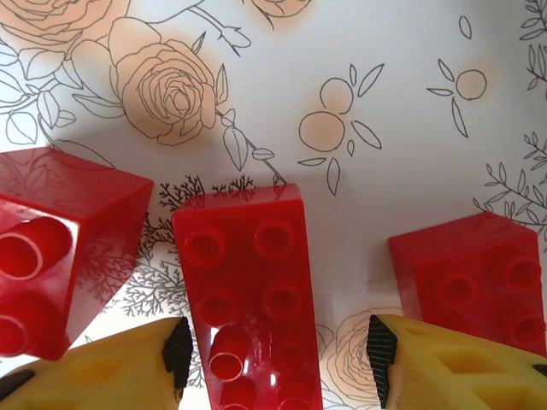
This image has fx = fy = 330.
Q1. Tell me the distance from the viewpoint to the spot at pixel <212, 23>.
A1. around 85 millimeters

Q2. Could you tell me how far apart the spot at pixel <517, 330> and the spot at pixel <173, 301> really are?
A2. around 99 millimeters

Q3. From this vantage point, how far off is the spot at pixel <517, 330>?
A3. around 88 millimeters

Q4. Quick one: depth of the spot at pixel <75, 222>?
A4. around 61 millimeters

Q5. depth of the spot at pixel <173, 301>
A5. around 105 millimeters

Q6. Looking at this photo, what's the depth of the spot at pixel <338, 292>?
A6. around 106 millimeters

Q7. Let me know the depth of the spot at pixel <74, 141>.
A7. around 92 millimeters

Q8. Can you tell how far the spot at pixel <85, 48> is from the camera?
A8. around 86 millimeters

